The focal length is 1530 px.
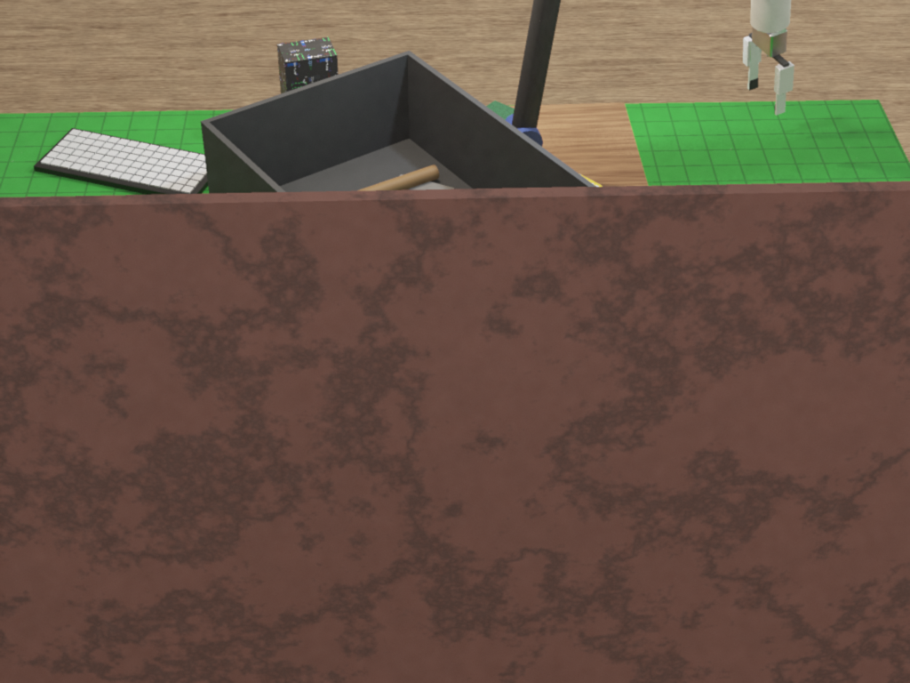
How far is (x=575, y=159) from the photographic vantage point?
8.717 feet

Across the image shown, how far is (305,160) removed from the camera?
2.587 metres

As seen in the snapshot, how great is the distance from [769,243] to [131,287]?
0.784 m

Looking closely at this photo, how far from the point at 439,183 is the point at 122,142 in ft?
1.849

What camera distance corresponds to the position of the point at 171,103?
3.958 m

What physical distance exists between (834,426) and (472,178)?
798 millimetres

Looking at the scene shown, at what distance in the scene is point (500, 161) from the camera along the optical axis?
247.2 cm

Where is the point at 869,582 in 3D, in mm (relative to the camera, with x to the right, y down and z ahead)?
(618, 359, 2277)

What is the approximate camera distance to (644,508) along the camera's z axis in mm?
2157

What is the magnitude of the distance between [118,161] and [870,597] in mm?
1423

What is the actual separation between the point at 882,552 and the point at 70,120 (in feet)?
5.185

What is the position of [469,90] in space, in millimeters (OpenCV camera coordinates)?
(39, -660, 4016)

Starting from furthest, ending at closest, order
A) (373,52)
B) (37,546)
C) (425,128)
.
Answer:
(373,52) > (425,128) > (37,546)

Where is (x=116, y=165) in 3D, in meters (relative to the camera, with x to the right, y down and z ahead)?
(-0.577, -0.299, 2.605)

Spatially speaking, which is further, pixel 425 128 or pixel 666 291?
pixel 425 128

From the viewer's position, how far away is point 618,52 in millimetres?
4177

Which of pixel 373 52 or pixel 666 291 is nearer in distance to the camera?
pixel 666 291

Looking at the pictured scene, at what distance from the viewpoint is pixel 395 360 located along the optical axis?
6.445ft

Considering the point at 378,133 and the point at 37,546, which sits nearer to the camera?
the point at 37,546

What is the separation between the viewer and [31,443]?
2.032 meters

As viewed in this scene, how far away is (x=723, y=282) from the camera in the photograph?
190.3 centimetres

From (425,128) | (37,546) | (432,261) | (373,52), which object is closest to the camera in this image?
(432,261)

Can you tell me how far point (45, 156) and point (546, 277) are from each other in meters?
1.131
